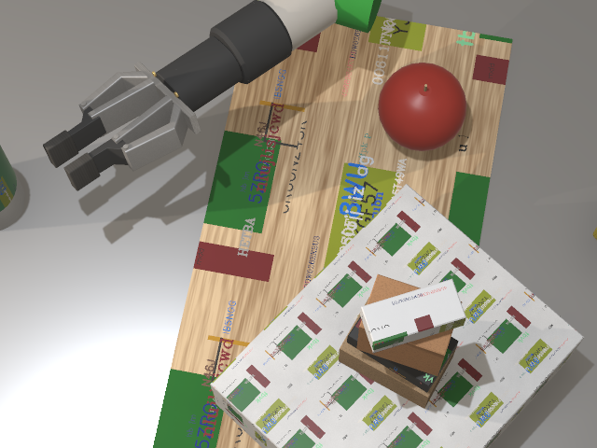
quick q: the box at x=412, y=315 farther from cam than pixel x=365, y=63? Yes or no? No.
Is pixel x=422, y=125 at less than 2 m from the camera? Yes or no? Yes.
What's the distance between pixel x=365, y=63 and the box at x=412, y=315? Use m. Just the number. 0.4
